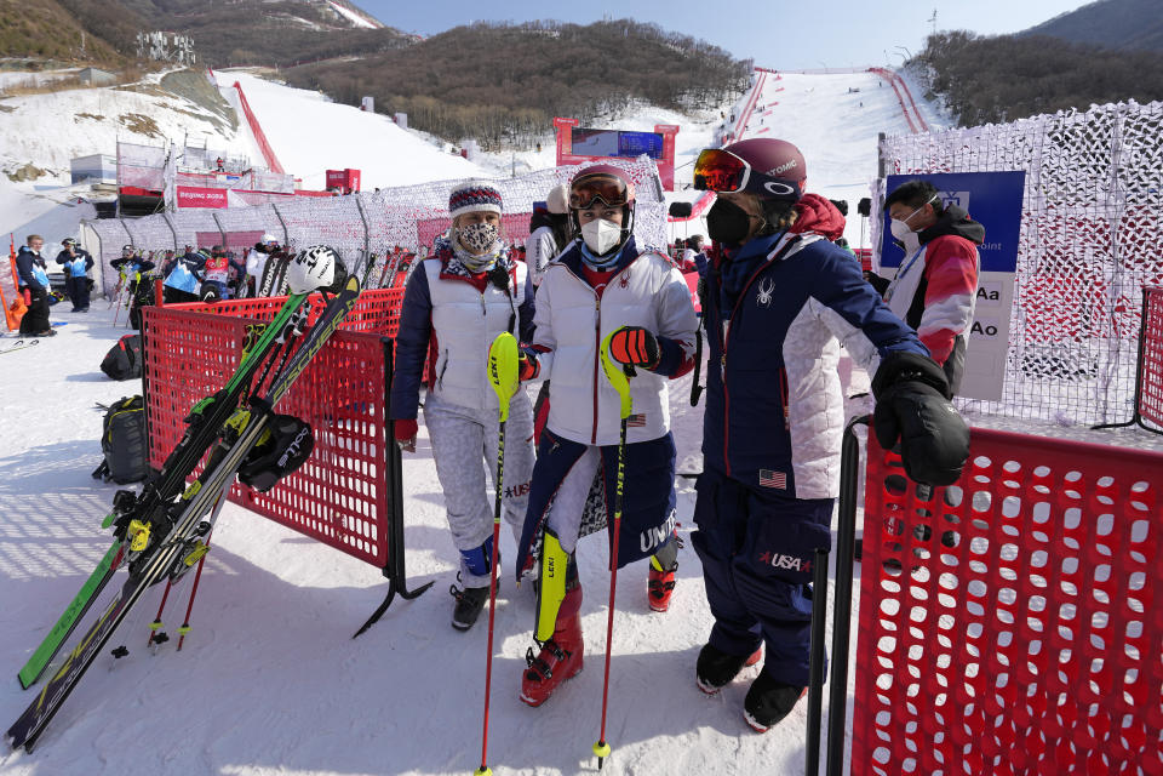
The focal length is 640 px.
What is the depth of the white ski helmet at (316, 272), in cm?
272.3
